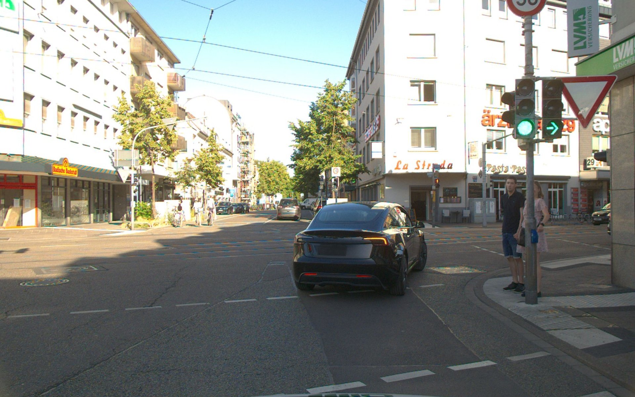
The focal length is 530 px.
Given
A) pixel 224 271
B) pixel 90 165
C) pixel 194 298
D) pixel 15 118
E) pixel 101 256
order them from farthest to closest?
pixel 90 165, pixel 15 118, pixel 101 256, pixel 224 271, pixel 194 298

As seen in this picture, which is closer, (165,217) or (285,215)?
(165,217)

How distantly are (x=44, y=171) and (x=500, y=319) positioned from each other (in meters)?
24.5

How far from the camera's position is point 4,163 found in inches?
941

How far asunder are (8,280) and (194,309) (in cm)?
456

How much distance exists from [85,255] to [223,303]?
26.1ft

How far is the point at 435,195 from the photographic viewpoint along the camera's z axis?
3203 cm

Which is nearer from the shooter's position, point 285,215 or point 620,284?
point 620,284

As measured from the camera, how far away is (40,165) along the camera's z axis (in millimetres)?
25334

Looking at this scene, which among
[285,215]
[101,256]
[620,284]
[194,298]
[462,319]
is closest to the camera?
[462,319]

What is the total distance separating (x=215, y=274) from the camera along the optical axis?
1037 cm

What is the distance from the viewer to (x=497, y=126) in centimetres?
3847

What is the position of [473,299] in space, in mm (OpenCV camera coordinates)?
(2303, 1510, 8140)

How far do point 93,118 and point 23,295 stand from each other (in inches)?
1199

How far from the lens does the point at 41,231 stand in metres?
26.1

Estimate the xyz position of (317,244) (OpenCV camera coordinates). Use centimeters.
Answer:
(-8, 71, 803)

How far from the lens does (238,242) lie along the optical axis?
1832cm

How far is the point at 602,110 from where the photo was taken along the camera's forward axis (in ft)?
26.2

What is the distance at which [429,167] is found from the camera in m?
36.9

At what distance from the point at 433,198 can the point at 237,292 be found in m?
32.0

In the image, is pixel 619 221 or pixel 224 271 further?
pixel 224 271

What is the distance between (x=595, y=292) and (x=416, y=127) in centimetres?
2966

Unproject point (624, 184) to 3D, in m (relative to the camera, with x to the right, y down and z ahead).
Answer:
(5.00, -0.17, 8.84)
